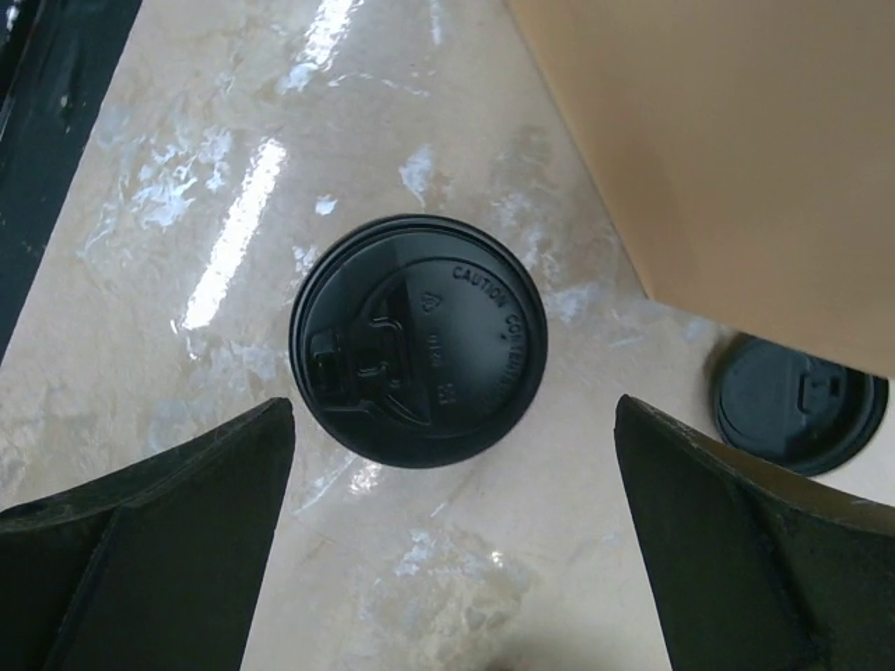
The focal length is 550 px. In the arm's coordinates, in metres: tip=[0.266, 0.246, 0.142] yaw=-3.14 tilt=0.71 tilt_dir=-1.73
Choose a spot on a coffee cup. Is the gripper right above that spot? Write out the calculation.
Coffee cup: at (416, 341)
Going straight down, the gripper lands at: (439, 377)
Gap right in the image ≈ -0.007 m
Gap up in the image ≈ 0.012 m
Image right, in the arm's axes = (cos(yaw), sin(yaw)) = (cos(-3.14), sin(-3.14)) = (-1.000, -0.002)
Image up, in the arm's axes = (-sin(yaw), cos(yaw)) = (0.002, -1.000)
Move = gap right × image right + gap up × image up = -0.007 × (-1.000, -0.002) + 0.012 × (0.002, -1.000) = (0.007, -0.012) m
New position = tip + move = (0.266, 0.246) + (0.007, -0.012) = (0.273, 0.234) m
Distance to move = √(0.007² + (-0.012)²) = 0.014 m
Lined up (within 0.02 m)? 0.014 < 0.02, so yes
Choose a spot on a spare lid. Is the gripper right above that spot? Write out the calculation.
Spare lid: at (797, 406)
Going straight down, the gripper lands at: (439, 377)
Gap right in the image ≈ 0.211 m
Gap up in the image ≈ -0.043 m
Image right, in the arm's axes = (cos(yaw), sin(yaw)) = (cos(-3.14), sin(-3.14)) = (-1.000, -0.002)
Image up, in the arm's axes = (-sin(yaw), cos(yaw)) = (0.002, -1.000)
Move = gap right × image right + gap up × image up = 0.211 × (-1.000, -0.002) + (-0.043) × (0.002, -1.000) = (-0.211, 0.043) m
New position = tip + move = (0.266, 0.246) + (-0.211, 0.043) = (0.055, 0.289) m
Distance to move = √((-0.211)² + 0.043²) = 0.215 m
Lined up (within 0.02 m)? 0.215 ≥ 0.02, so no
